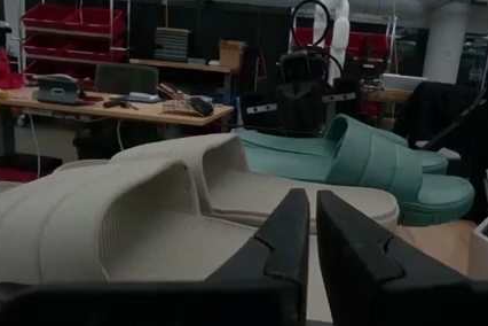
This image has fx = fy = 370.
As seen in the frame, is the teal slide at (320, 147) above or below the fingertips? Above
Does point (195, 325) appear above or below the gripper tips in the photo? Below
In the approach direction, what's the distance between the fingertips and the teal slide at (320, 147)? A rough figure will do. Approximately 34 cm
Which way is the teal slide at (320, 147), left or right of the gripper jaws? Right
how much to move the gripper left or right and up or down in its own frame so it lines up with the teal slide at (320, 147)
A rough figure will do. Right: 4 cm; down: 11 cm
